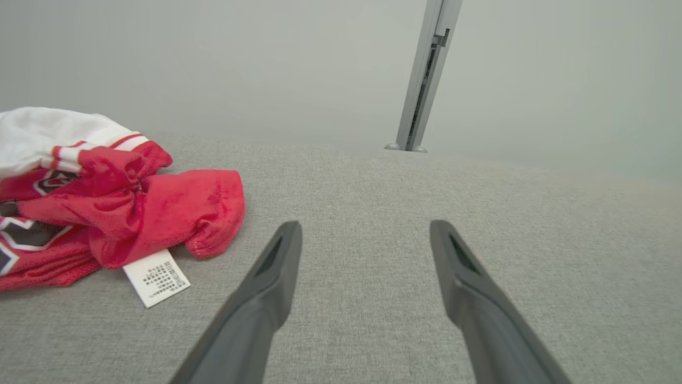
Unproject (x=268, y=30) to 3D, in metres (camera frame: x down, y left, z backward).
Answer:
(-0.317, 0.140, -0.660)

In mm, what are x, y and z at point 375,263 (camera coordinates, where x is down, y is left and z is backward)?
(53, -26, -234)

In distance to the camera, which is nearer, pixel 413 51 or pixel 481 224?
pixel 481 224

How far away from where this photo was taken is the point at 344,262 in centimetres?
23.3

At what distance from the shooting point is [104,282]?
0.665 feet

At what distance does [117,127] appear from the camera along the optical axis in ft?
0.989

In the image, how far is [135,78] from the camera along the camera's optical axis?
0.701 meters

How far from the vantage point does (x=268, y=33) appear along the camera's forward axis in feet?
2.179

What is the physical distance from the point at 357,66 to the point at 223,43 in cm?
27.0

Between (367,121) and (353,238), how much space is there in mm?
558

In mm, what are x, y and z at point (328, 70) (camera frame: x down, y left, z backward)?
(-259, 24, -706)

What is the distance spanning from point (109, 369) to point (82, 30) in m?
0.729

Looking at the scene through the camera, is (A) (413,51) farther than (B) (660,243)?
Yes

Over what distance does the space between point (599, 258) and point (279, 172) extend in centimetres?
31.6

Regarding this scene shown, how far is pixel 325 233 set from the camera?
0.846ft

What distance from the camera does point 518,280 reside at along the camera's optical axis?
0.759ft

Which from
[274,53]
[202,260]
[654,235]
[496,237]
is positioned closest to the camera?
[202,260]

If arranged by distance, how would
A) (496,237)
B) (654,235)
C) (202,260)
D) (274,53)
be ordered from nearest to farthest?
(202,260)
(496,237)
(654,235)
(274,53)

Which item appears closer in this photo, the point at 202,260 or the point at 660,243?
the point at 202,260

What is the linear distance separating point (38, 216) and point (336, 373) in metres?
0.184

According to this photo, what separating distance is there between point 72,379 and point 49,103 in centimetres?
78.6

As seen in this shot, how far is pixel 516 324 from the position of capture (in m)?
0.063

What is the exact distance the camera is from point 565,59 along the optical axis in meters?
0.704
